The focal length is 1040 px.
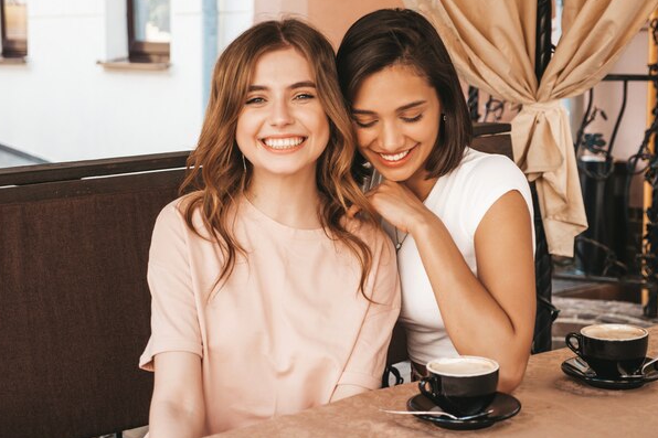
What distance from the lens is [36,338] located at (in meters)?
2.20

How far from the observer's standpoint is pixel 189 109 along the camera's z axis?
289 inches

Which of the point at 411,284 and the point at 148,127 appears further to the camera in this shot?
the point at 148,127

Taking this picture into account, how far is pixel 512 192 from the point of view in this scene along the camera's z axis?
6.79 feet

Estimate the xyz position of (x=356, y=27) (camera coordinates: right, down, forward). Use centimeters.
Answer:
(6, -40, 215)

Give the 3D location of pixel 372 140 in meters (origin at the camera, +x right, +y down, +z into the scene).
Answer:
(0.09, -0.16, 2.08)

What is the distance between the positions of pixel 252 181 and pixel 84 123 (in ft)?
23.2

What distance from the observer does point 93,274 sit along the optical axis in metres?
2.29

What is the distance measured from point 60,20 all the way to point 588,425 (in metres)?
8.24

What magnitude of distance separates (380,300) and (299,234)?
20cm

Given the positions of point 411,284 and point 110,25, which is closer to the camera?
point 411,284

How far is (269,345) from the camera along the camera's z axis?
1910mm

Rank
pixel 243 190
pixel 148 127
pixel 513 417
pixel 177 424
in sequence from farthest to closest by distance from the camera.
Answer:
1. pixel 148 127
2. pixel 243 190
3. pixel 177 424
4. pixel 513 417

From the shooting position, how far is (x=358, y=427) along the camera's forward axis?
1.44 meters

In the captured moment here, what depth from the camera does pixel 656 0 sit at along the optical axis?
2.96 metres

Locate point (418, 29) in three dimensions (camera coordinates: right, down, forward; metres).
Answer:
(0.19, -0.39, 2.15)

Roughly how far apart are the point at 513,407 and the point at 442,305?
49cm

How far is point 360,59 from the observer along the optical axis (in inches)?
82.0

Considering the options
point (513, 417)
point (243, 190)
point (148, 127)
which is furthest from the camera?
point (148, 127)

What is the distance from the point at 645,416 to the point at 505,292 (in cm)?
53

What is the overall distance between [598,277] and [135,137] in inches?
158

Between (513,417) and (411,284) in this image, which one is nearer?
(513,417)

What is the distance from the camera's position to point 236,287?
6.32 feet
